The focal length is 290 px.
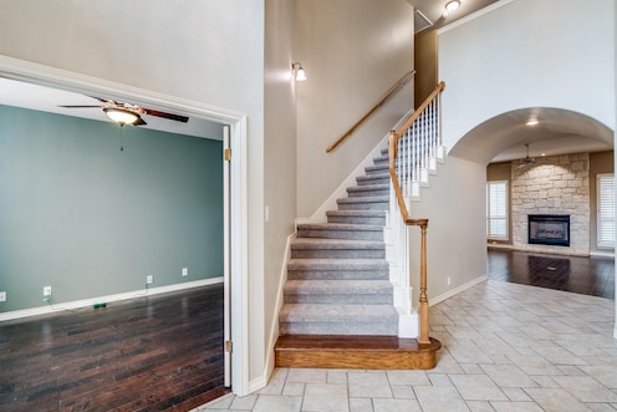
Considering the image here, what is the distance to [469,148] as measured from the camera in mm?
4503

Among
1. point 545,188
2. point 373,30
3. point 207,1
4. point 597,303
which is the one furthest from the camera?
point 545,188

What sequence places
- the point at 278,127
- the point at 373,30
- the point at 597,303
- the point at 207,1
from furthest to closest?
1. the point at 373,30
2. the point at 597,303
3. the point at 278,127
4. the point at 207,1

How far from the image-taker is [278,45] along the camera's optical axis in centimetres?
292

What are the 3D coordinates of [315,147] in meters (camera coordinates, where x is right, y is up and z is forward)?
(0.12, 0.85, 4.29)

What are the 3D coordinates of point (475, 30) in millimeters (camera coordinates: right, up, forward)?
(2371, 2465, 3980)

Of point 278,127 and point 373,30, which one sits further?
point 373,30

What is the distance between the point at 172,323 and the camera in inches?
145

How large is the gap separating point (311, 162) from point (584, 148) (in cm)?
772

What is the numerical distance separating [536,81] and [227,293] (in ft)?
13.9

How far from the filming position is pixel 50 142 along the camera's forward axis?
13.8 feet

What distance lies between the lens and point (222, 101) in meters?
2.14

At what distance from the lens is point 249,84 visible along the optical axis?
2.29 metres

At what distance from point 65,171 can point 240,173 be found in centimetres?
352

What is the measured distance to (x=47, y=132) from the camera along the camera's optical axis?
4.19 metres

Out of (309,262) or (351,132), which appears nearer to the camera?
(309,262)

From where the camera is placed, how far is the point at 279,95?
9.69 ft

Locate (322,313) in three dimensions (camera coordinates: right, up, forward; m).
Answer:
(0.15, -1.04, 2.80)

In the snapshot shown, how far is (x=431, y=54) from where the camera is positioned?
7407mm

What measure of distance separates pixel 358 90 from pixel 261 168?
3404 millimetres

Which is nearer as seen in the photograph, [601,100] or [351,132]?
[601,100]

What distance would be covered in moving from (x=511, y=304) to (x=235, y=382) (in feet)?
12.7

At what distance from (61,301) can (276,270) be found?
133 inches
